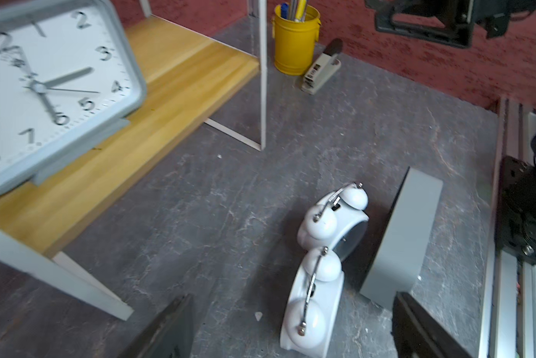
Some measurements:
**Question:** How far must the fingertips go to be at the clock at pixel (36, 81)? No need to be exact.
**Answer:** 23 cm

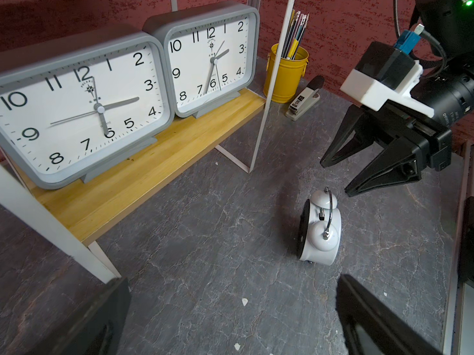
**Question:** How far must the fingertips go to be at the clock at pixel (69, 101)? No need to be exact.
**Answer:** 19 cm

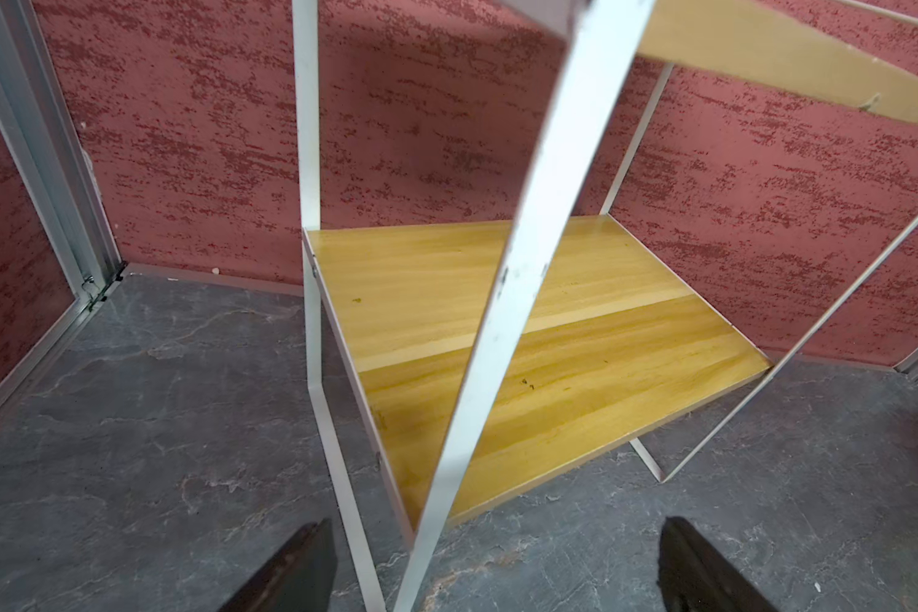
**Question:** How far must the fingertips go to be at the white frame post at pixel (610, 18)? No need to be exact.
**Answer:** 10 cm

